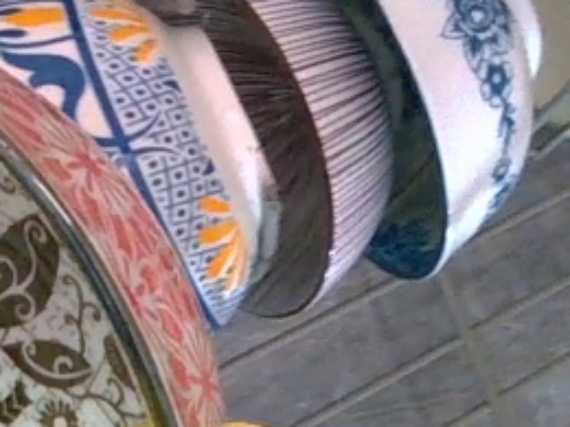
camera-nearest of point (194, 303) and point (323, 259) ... point (194, 303)
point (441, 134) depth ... 19.6 centimetres
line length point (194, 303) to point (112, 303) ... 2.4 centimetres
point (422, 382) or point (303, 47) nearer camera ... point (303, 47)
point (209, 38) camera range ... 20.9 centimetres
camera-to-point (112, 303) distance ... 7.3 centimetres
